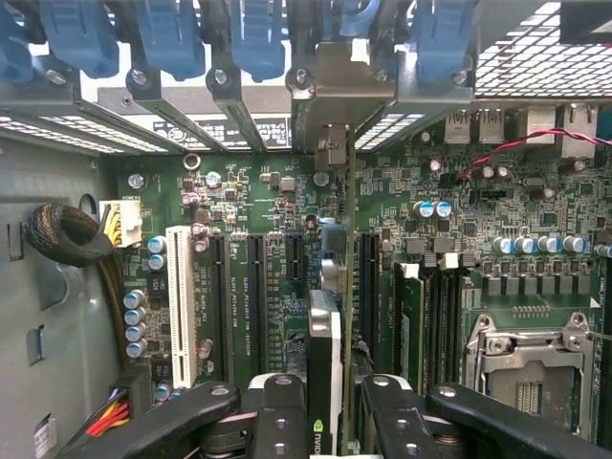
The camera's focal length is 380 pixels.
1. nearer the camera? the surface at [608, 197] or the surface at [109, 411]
The surface at [109, 411].
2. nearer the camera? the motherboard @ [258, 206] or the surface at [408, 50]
The surface at [408, 50].
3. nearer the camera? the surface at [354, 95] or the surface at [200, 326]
The surface at [354, 95].
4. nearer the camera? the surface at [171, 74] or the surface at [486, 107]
The surface at [171, 74].
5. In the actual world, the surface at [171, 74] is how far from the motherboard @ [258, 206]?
Approx. 12.1 cm.
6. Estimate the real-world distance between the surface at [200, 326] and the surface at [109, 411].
Approx. 5.8 cm.
